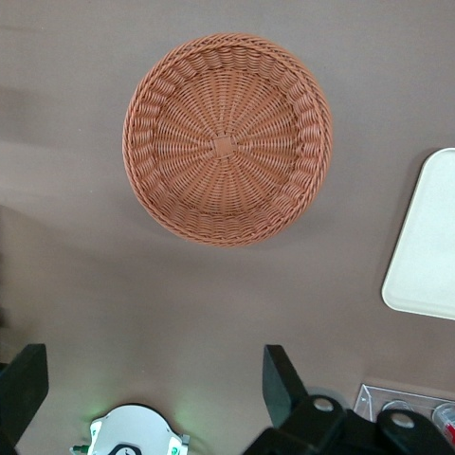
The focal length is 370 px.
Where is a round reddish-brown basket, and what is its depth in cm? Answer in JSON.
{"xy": [227, 132], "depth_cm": 54.9}
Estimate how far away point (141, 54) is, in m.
0.546
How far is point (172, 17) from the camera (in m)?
0.527
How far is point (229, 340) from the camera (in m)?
0.668
